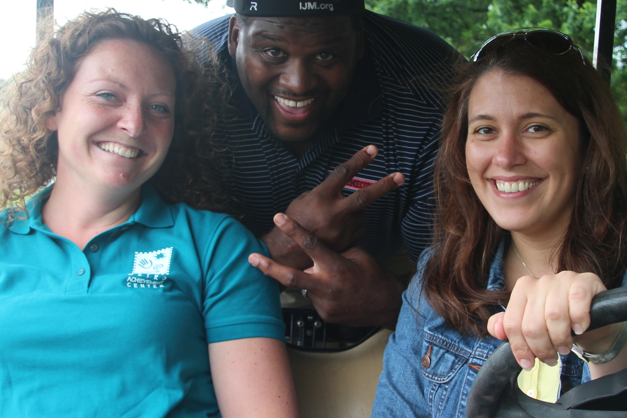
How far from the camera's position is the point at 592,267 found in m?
1.71

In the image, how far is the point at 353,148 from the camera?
2.43 meters

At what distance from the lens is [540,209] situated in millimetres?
1771

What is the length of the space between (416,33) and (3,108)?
1.29 m

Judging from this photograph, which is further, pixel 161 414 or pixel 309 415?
pixel 309 415

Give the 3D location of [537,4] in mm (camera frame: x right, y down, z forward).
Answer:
(3472, -3167, 13498)

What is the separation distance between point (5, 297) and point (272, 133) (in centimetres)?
88

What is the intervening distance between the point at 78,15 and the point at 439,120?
99 centimetres

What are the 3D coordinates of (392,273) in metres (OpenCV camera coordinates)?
(0.22, 0.18, 2.43)

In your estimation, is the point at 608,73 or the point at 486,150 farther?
the point at 608,73

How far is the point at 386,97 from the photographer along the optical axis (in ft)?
8.11

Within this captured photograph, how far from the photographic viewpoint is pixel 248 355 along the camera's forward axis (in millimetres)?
1870

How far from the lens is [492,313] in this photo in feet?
6.00

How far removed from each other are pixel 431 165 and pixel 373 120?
0.21 m

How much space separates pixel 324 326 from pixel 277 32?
774 mm

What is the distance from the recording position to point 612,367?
124cm

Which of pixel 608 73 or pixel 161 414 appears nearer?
pixel 161 414

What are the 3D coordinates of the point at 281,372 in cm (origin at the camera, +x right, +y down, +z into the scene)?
(-7, 35, 188)

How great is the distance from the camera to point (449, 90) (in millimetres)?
2052

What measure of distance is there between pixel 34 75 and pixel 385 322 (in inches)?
41.5

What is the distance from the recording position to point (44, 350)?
1803 mm

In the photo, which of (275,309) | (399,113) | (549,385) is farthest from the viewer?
(399,113)

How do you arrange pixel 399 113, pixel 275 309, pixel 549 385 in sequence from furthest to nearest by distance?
pixel 399 113, pixel 275 309, pixel 549 385
